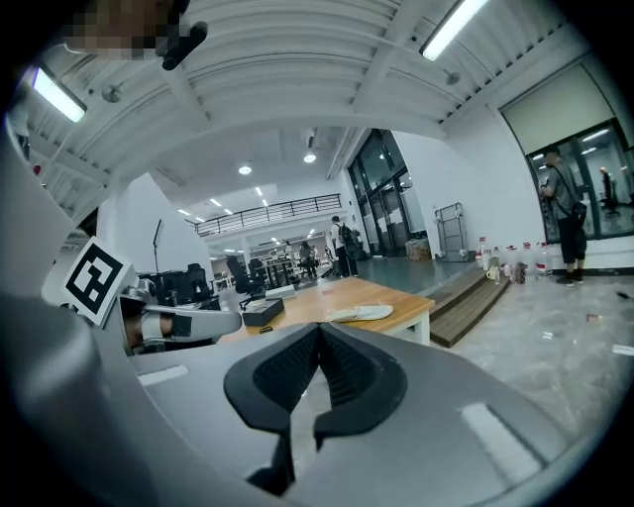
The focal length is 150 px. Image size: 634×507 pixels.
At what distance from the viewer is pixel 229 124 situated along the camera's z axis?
1194mm

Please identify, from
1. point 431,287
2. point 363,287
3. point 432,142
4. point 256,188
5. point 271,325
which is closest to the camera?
point 271,325

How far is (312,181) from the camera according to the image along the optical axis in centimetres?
714.3

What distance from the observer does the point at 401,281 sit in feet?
7.504

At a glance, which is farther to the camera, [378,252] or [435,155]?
[378,252]

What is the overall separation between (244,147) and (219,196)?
280.6cm

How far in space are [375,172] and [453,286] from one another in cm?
464.1

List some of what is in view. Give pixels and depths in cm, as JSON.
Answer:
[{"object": "bagged footwear", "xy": [360, 313], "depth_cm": 55.5}]

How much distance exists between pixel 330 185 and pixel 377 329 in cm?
771.7

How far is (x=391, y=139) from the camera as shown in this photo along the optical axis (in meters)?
3.633

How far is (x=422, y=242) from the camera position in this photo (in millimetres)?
3150

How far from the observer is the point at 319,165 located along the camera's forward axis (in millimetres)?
6664

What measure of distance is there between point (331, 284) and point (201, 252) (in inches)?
186.10

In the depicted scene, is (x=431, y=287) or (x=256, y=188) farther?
(x=256, y=188)

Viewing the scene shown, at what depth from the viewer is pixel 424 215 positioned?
2953 millimetres

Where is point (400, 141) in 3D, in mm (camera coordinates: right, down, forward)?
(1999, -2696, 2942)

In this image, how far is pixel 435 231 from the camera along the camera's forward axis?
2.736 m

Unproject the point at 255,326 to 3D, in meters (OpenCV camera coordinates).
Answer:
(-0.347, 0.410, 0.714)
